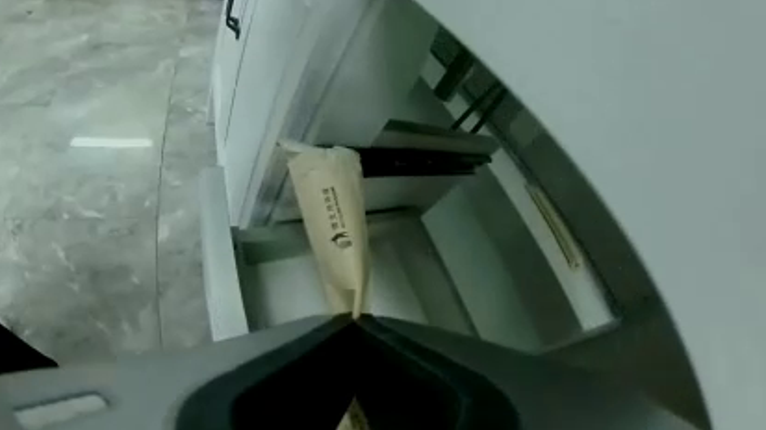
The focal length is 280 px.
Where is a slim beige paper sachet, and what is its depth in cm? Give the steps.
Pixel: (329, 219)
Endpoints: (307, 233), (366, 220)
Size in the image = sqrt((366 - 307)^2 + (233 - 220)^2) = 60 px
Actual size: about 2.6 cm
Distance from the camera = focal length * actual size / size in the image = 280 * 2.6 / 60 = 12.1 cm
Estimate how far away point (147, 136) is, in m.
0.695
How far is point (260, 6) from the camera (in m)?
0.275
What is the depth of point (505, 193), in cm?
51.1
